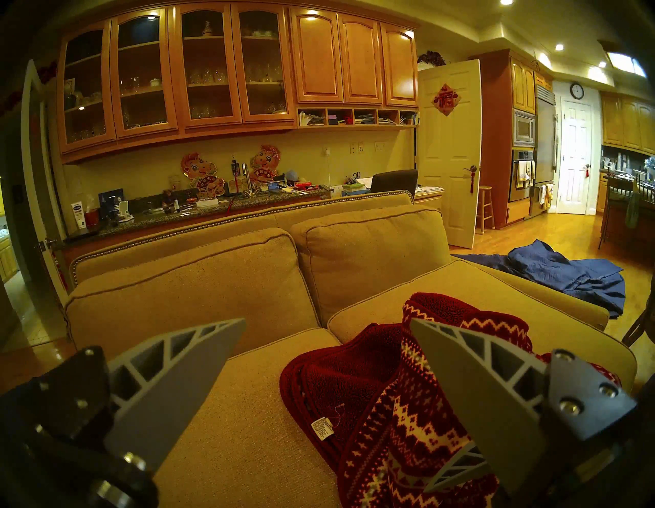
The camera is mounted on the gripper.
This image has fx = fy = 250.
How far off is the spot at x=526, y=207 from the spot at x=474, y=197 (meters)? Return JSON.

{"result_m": 1.67}

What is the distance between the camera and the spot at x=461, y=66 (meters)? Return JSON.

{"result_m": 2.16}

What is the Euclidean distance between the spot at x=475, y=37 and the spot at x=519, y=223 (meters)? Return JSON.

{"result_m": 2.61}

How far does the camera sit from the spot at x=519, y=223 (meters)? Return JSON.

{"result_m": 3.42}

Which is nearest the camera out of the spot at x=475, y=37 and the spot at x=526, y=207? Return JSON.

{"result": "spot at x=475, y=37"}

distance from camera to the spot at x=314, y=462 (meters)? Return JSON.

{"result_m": 0.33}

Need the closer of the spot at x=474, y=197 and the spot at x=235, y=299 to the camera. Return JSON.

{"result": "spot at x=235, y=299"}

